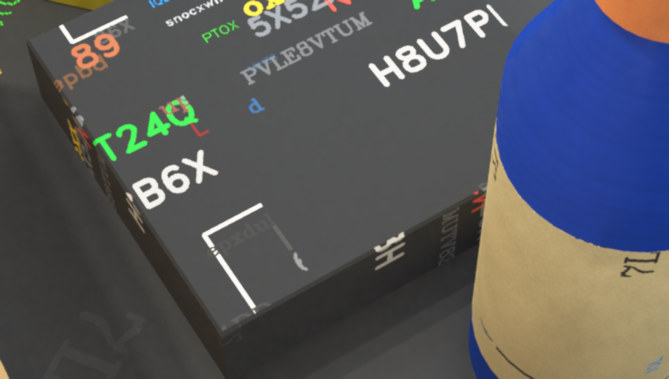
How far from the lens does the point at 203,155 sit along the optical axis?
1.291ft

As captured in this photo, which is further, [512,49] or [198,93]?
[198,93]

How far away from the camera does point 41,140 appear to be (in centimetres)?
42.9

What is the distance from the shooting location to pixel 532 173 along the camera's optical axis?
29.8cm

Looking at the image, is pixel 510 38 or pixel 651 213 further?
pixel 510 38

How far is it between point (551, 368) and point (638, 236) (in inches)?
2.43

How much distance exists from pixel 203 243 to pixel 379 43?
0.076 metres

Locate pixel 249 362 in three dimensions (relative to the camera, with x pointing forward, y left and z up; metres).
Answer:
(0.384, 0.021, -0.043)

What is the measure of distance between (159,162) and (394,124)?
61mm

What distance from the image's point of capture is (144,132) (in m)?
0.398

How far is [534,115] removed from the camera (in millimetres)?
293

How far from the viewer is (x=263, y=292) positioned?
1.218ft

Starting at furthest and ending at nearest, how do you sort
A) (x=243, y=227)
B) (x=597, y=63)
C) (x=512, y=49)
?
(x=243, y=227) → (x=512, y=49) → (x=597, y=63)

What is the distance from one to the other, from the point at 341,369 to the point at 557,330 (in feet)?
0.242

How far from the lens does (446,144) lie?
1.294 ft

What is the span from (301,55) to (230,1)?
0.090ft

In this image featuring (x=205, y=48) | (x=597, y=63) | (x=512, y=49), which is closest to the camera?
(x=597, y=63)

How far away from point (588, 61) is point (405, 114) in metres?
0.123

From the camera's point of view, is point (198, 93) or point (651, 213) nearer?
point (651, 213)

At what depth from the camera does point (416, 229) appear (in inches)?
15.02

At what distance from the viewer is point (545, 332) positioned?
1.106 ft

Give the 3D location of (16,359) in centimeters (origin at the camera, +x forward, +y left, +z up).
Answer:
(39.2, 8.1, -4.3)

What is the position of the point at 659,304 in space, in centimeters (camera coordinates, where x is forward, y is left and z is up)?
(31.9, -6.7, -2.4)
